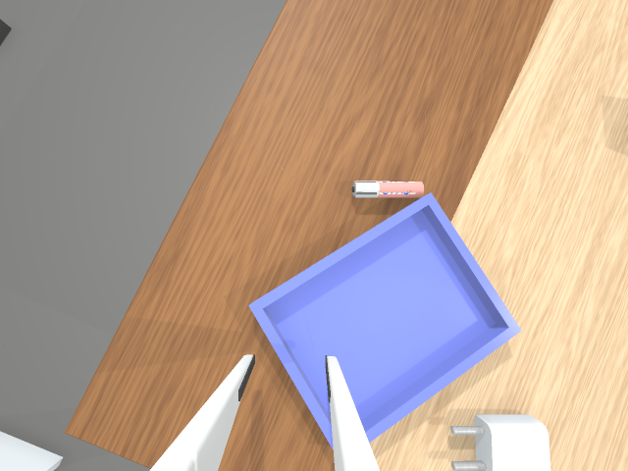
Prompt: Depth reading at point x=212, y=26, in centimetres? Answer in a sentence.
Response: From the lens, point x=212, y=26 is about 118.1 centimeters away.

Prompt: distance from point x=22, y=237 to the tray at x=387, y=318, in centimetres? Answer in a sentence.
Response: Going straight from point x=22, y=237 to the tray at x=387, y=318 covers 147.2 centimeters.

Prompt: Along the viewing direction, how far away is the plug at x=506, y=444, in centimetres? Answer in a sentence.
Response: The plug at x=506, y=444 appears at a camera distance of 14.5 centimeters.

